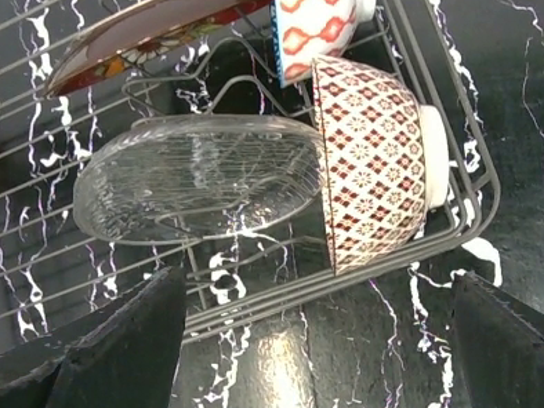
The red floral plate seen at (163, 25) is the target; the vertical direction the rack seen at (287, 294) needs to travel in the image is up.
Compared with the jaws, the red floral plate seen at (163, 25) is further to the left in the image.
To avoid the rack seen at (287, 294), the gripper should sidestep right.
